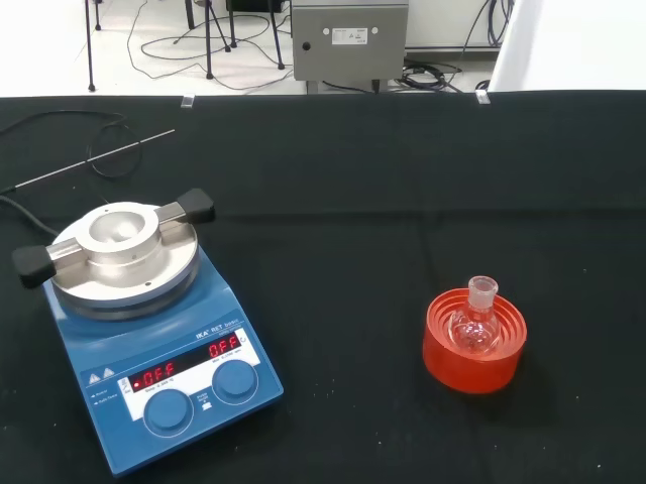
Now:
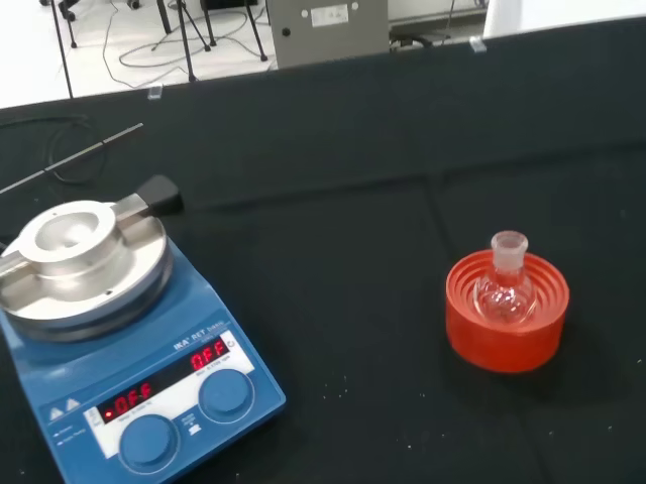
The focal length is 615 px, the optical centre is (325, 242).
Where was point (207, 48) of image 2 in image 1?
[227, 49]
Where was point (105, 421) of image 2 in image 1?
[134, 390]
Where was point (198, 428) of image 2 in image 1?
[209, 405]
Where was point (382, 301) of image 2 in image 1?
[371, 319]
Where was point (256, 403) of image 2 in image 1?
[259, 391]
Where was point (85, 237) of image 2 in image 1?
[131, 234]
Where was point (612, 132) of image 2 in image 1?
[587, 197]
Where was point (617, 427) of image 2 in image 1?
[550, 448]
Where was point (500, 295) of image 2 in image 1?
[470, 328]
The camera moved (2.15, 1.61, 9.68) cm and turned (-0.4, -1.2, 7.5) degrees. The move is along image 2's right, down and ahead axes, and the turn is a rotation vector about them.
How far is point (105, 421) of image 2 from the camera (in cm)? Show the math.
Same point in image 1: (134, 390)
Lens distortion: small
With the camera's turn undone = (134, 390) rotated by (0.4, 1.2, -7.5) degrees = (169, 407)
Disparity in x = 169 − 105 = 64 px
Pixels from centre = 169 − 325 = -156 px
Depth = (focal length × move right − pixels from centre × move ahead) / disparity = (615 × 2.15 − (-156) × 9.68) / 64 = (1322.25 − (-1510.08)) / 64 = 2832.33 / 64 = 44.3 cm
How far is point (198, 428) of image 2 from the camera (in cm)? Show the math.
Same point in image 1: (209, 405)
Lens distortion: small
With the camera's turn undone = (209, 405) rotated by (0.4, 1.2, -7.5) degrees = (244, 413)
Disparity in x = 244 − 198 = 46 px
Pixels from centre = 244 − 325 = -81 px
Depth = (focal length × move right − pixels from centre × move ahead) / disparity = (615 × 2.15 − (-81) × 9.68) / 46 = (1322.25 − (-784.08)) / 46 = 2106.33 / 46 = 45.8 cm
